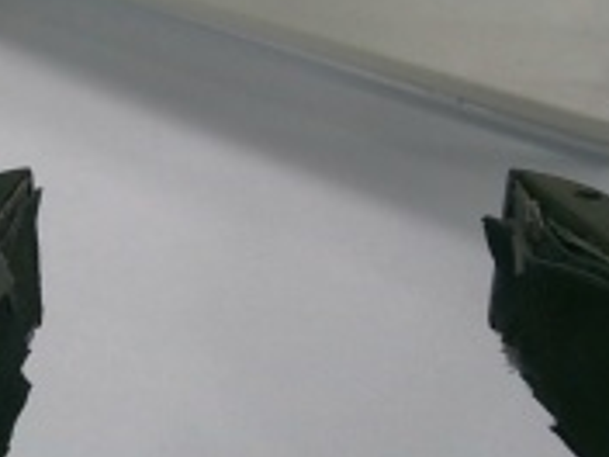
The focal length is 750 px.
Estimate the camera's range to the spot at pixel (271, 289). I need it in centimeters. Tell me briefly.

From the viewpoint of this photo, the spot at pixel (271, 289) is 23.4 cm away.

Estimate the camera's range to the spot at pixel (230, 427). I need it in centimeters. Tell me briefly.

From the viewpoint of this photo, the spot at pixel (230, 427) is 21.2 cm away.

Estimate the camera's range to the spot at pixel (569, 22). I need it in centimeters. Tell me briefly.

From the viewpoint of this photo, the spot at pixel (569, 22) is 25.5 cm away.

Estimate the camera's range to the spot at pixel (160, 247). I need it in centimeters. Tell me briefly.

From the viewpoint of this photo, the spot at pixel (160, 247) is 24.9 cm away.

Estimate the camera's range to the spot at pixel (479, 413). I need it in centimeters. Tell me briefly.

From the viewpoint of this photo, the spot at pixel (479, 413) is 20.5 cm away.

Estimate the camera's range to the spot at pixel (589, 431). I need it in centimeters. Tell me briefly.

From the viewpoint of this photo, the spot at pixel (589, 431) is 8.7 cm away.

